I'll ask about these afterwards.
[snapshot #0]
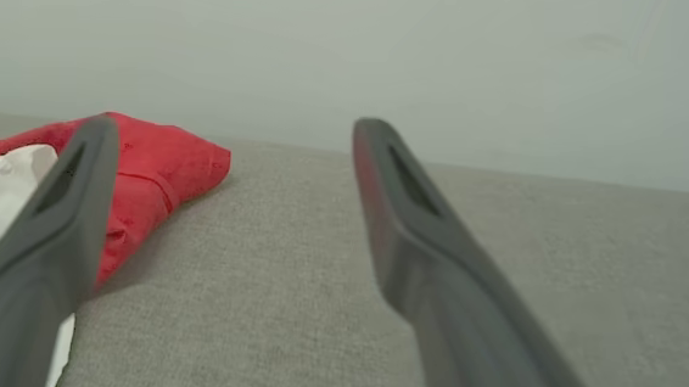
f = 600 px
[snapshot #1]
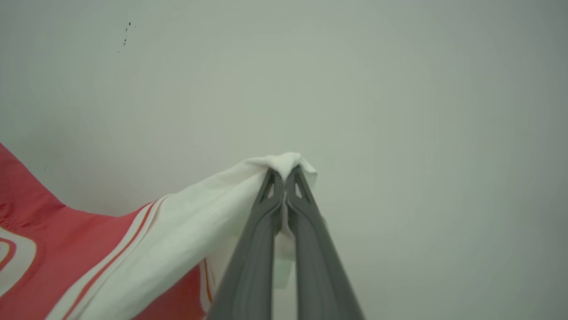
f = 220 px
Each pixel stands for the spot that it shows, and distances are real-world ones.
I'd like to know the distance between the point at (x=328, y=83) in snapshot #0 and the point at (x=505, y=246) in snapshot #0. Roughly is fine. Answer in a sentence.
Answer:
A straight line from the point at (x=328, y=83) in snapshot #0 to the point at (x=505, y=246) in snapshot #0 would be 30 cm long.
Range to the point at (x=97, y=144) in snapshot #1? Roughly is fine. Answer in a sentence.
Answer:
From the lens, the point at (x=97, y=144) in snapshot #1 is about 33 cm away.
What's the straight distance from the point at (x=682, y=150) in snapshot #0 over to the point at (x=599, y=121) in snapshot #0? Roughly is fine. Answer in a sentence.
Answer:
The actual distance between the point at (x=682, y=150) in snapshot #0 and the point at (x=599, y=121) in snapshot #0 is close to 8 cm.
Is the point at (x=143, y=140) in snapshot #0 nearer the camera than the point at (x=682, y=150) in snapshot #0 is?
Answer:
Yes
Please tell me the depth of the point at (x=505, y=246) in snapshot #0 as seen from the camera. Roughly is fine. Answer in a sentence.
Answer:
The depth of the point at (x=505, y=246) in snapshot #0 is 39 cm.
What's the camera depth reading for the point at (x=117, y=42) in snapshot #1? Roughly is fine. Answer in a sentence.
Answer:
The range from the camera to the point at (x=117, y=42) in snapshot #1 is 32 cm.
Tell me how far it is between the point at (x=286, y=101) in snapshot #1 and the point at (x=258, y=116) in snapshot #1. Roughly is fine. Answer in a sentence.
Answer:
Taking depth into account, the point at (x=286, y=101) in snapshot #1 and the point at (x=258, y=116) in snapshot #1 are 5 cm apart.
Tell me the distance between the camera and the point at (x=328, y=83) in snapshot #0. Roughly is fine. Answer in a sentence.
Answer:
The point at (x=328, y=83) in snapshot #0 is at a depth of 63 cm.
